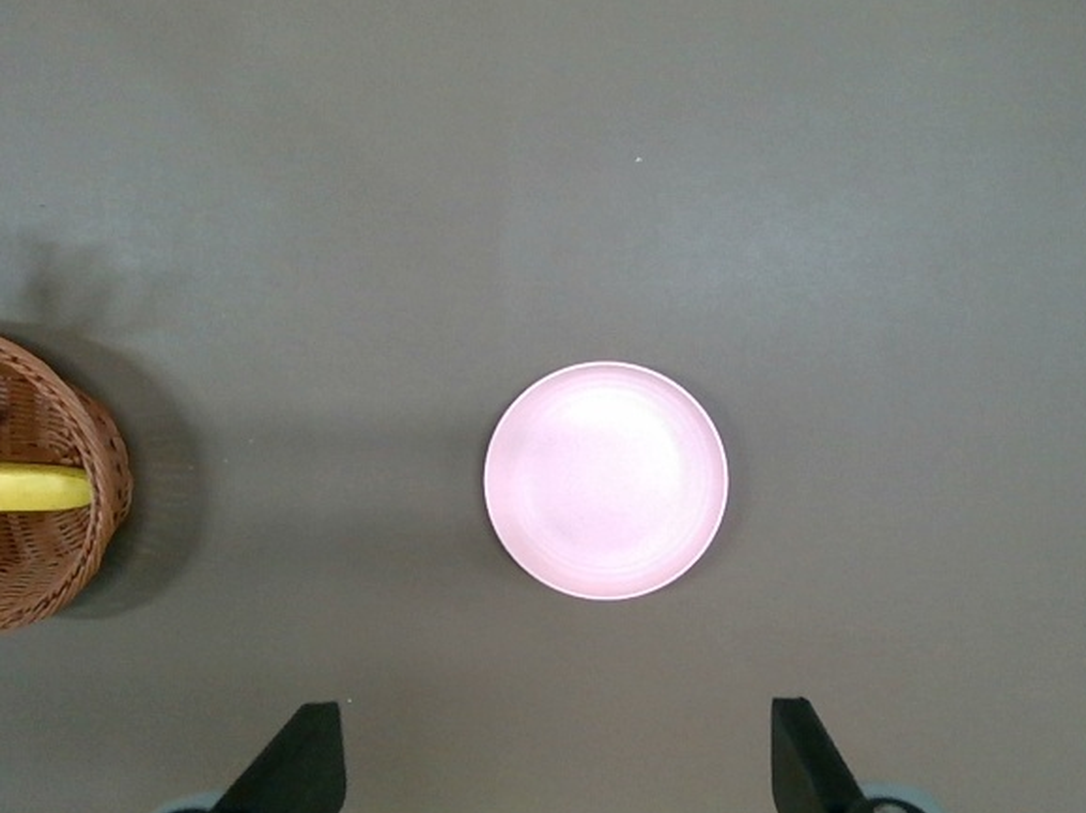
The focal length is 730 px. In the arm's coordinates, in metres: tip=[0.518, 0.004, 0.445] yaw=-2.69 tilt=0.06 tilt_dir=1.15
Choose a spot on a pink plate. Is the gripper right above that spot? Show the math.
Pink plate: pixel (607, 460)
Spot straight below the gripper: (611, 441)
Gap right in the image ≈ -0.003 m
Gap up in the image ≈ -0.016 m
Image right, in the arm's axes = (cos(yaw), sin(yaw)) = (cos(-2.69), sin(-2.69)) = (-0.900, -0.436)
Image up, in the arm's axes = (-sin(yaw), cos(yaw)) = (0.436, -0.900)
Move = gap right · image right + gap up · image up = -0.003 · (-0.900, -0.436) + (-0.016) · (0.436, -0.900) = (-0.004, 0.016) m
New position = tip + move = (0.518, 0.004) + (-0.004, 0.016) = (0.514, 0.020) m
Distance to move = √((-0.004)² + 0.016²) = 0.016 m
Lined up (within 0.02 m)? 0.016 < 0.02, so yes
